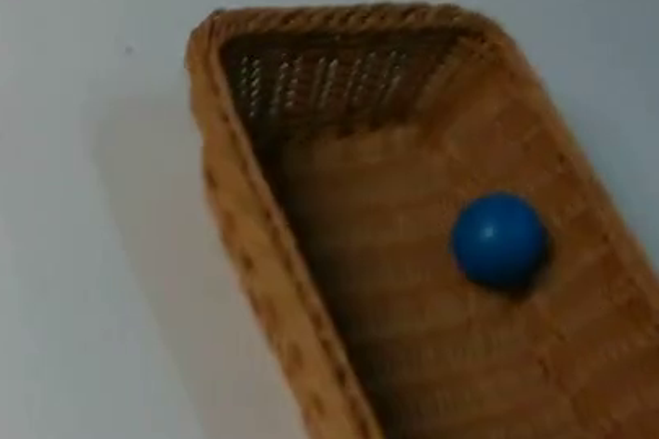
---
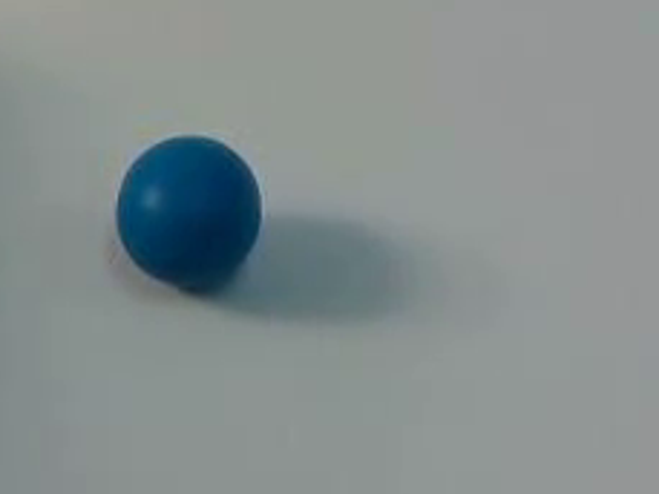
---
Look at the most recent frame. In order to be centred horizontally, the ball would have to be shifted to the right.
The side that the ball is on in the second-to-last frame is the right.
